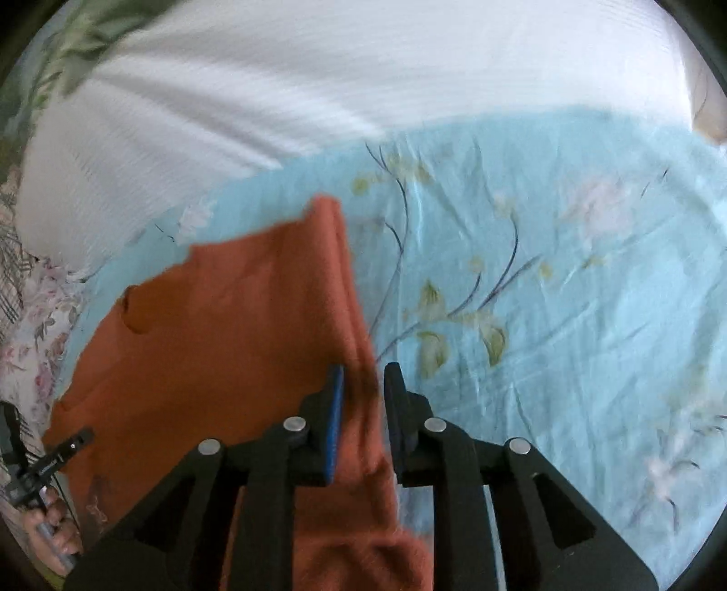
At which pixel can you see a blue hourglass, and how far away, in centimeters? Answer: I don't see the blue hourglass anywhere in the frame.
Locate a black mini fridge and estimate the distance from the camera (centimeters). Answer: I can't see the black mini fridge here.
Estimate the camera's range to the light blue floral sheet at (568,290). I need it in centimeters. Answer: 12.0 centimeters.
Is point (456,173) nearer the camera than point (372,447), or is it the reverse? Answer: Point (372,447).
